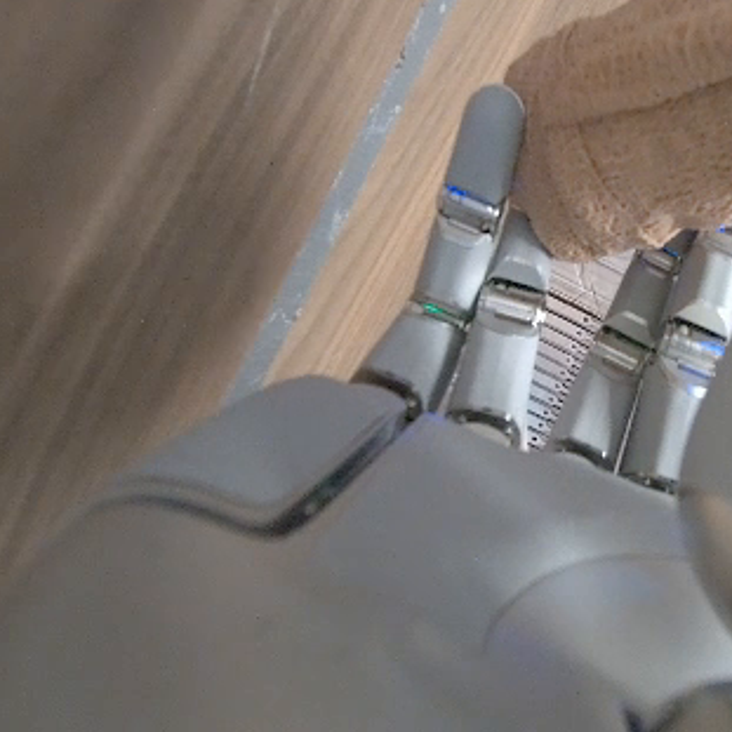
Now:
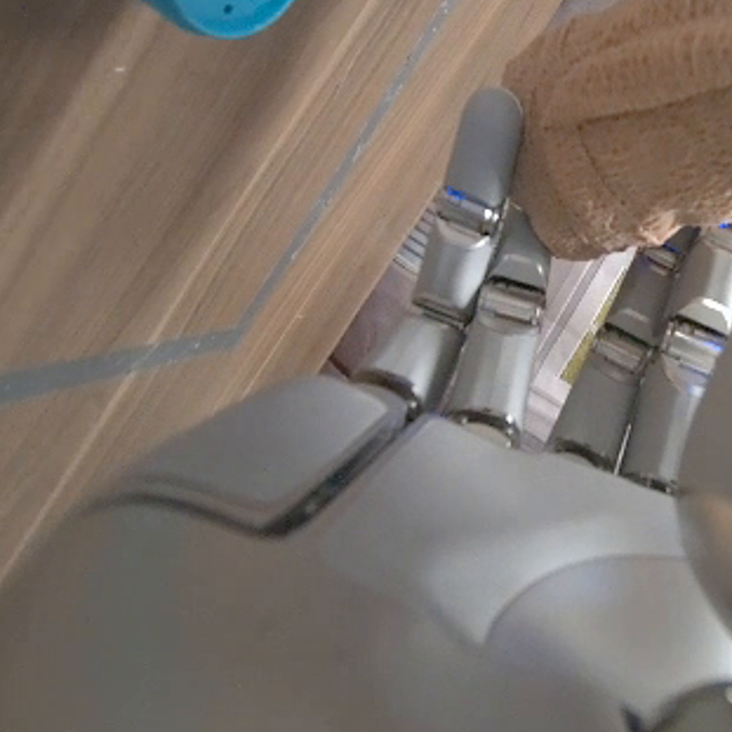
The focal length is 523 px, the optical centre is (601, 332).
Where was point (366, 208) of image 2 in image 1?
[379, 316]
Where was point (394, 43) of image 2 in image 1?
[363, 16]
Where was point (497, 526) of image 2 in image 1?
moved
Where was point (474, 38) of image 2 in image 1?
[513, 47]
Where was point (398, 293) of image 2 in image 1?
hidden
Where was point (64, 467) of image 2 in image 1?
out of view
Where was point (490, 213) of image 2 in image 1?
moved
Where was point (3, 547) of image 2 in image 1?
out of view
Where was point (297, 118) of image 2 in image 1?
[150, 146]
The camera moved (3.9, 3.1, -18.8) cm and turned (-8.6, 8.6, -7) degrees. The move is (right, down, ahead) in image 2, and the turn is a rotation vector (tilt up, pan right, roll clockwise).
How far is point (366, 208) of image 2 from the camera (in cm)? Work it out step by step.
Match in image 1: (379, 316)
Lens distortion: small, but non-square pixels can throw off triangulation
Depth ≈ 47.9 cm
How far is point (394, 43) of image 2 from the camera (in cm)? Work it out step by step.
Match in image 1: (363, 16)
Lens distortion: small, but non-square pixels can throw off triangulation
Depth ≈ 35.1 cm
